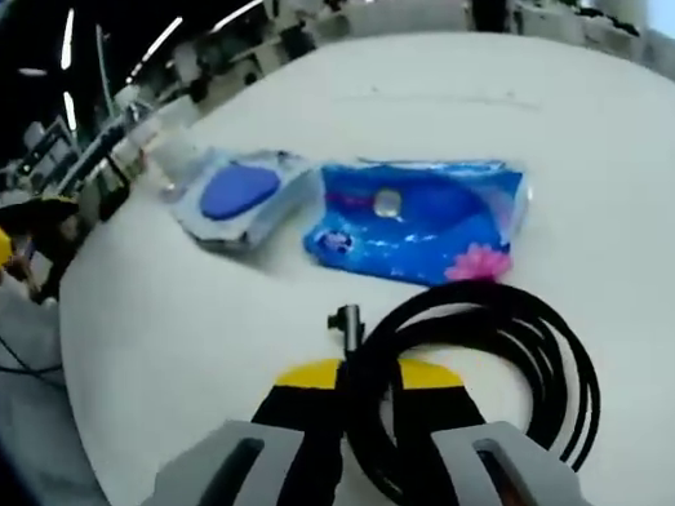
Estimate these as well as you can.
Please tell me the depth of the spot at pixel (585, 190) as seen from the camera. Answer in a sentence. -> The spot at pixel (585, 190) sits about 138 mm away.
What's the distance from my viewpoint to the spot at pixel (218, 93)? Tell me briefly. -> Somewhere near 4071 mm.
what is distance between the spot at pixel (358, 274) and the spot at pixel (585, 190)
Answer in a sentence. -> I'd say 183 mm.
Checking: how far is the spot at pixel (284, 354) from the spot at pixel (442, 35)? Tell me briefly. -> Roughly 863 mm in a straight line.
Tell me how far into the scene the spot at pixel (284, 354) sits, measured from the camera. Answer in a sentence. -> Its depth is about 144 mm.
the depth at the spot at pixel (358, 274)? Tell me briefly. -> About 163 mm.
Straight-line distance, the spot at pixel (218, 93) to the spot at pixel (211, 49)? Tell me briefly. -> roughly 893 mm
